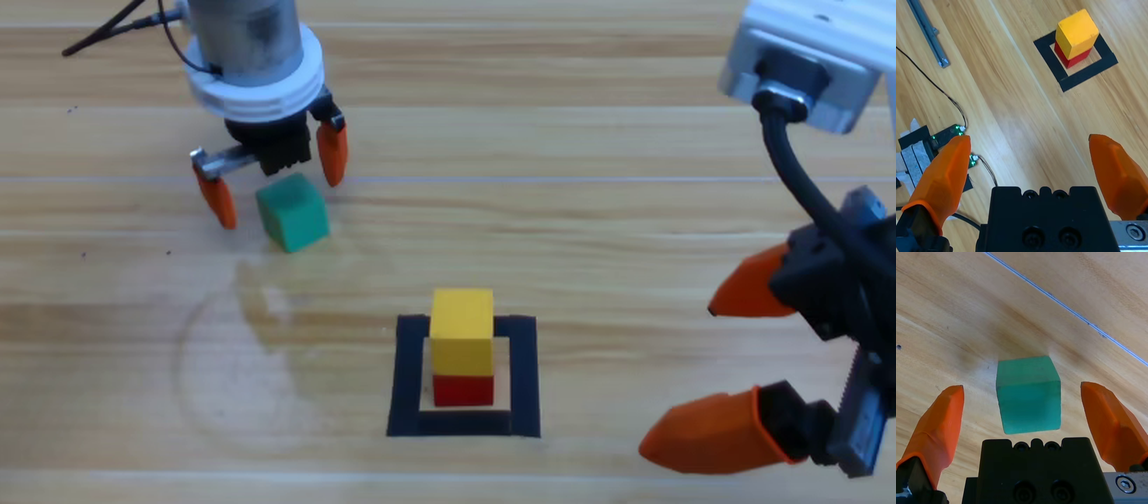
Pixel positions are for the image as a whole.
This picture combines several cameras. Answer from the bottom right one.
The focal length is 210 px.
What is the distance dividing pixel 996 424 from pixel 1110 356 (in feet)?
0.37

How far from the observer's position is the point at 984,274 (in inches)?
5.25

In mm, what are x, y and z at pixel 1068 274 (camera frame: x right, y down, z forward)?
(30, -68, 137)

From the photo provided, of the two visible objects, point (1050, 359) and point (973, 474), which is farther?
point (973, 474)

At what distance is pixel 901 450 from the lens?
201 millimetres

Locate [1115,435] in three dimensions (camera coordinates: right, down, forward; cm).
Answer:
(4.5, 2.8, 10.2)

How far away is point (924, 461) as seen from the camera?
8.0 cm

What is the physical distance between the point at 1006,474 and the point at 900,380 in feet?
0.46

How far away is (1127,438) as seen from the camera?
9.6 cm

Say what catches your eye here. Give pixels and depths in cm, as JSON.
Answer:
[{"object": "cube", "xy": [1028, 393], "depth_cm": 13.0}]

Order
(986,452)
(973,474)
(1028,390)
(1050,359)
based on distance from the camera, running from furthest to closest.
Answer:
(973,474), (1050,359), (1028,390), (986,452)

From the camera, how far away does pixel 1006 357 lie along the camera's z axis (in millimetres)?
162

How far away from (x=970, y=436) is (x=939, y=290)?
132 mm

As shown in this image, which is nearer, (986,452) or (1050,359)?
(986,452)

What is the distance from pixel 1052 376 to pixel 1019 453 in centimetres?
6.7

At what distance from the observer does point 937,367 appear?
16.2cm

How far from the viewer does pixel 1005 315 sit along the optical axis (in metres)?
0.15

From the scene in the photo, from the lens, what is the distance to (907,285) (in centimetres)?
13.2
